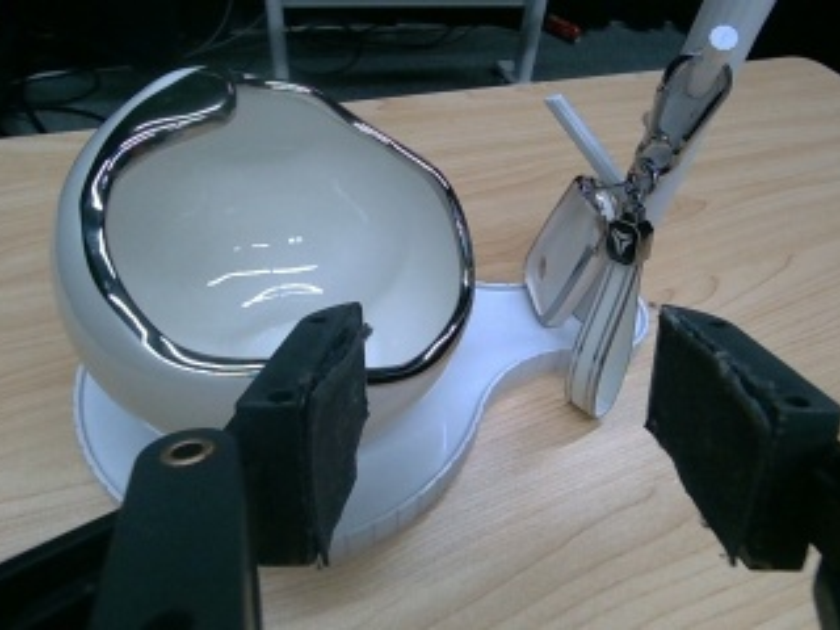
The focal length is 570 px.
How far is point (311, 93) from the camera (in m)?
0.208
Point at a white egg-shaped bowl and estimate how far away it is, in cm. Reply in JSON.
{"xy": [250, 213], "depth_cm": 23.2}
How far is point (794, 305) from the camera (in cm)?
32.7
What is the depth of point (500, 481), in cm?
23.5
